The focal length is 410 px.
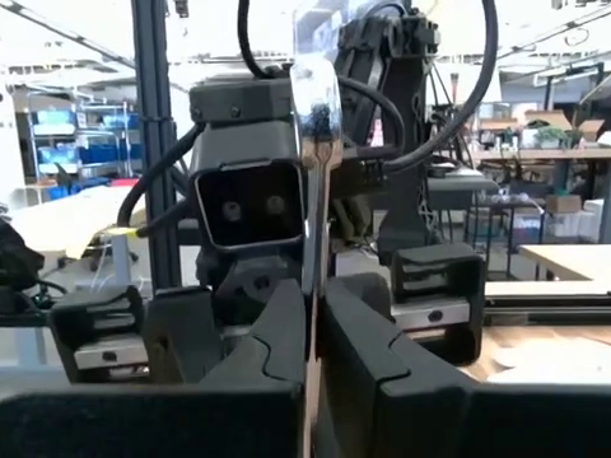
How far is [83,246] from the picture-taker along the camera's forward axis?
1456 millimetres

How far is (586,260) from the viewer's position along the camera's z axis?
100.5 cm

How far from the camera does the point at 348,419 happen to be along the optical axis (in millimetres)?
78

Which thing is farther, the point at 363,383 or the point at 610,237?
the point at 610,237

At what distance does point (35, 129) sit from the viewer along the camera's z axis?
3.65 m

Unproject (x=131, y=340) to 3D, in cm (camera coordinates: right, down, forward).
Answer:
(-7.5, 4.8, 17.3)

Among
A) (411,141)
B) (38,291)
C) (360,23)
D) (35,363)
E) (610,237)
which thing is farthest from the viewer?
(610,237)

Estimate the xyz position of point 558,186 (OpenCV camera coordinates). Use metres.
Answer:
(1.642, -0.278, 2.808)

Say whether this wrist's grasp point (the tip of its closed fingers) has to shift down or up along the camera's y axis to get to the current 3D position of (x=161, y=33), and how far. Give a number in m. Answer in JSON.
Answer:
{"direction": "up", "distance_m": 0.267}

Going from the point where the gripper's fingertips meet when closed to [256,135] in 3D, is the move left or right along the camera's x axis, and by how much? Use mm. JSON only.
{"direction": "left", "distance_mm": 24}

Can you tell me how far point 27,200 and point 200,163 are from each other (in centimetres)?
420.1

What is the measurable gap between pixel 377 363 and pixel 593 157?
9.615 feet

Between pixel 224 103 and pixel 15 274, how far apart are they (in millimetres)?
558

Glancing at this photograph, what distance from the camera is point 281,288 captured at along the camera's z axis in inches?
3.84

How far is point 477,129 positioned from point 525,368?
248.7cm

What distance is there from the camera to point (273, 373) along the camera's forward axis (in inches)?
2.36

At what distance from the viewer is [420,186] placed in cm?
57.5

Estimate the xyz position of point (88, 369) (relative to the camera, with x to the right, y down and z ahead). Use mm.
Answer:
(-94, 61, 171)

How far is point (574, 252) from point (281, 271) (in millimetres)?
1120

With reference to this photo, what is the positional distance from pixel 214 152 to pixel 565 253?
3.675 feet

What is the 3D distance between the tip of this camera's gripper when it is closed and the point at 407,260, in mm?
85

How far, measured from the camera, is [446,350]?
18.4 cm

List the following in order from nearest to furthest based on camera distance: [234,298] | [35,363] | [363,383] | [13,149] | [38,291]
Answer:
[363,383]
[234,298]
[38,291]
[35,363]
[13,149]

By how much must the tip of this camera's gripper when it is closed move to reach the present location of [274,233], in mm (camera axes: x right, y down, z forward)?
(-16, -17, 71)

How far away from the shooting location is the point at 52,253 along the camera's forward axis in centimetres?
137.7

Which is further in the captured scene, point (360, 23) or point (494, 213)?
point (494, 213)
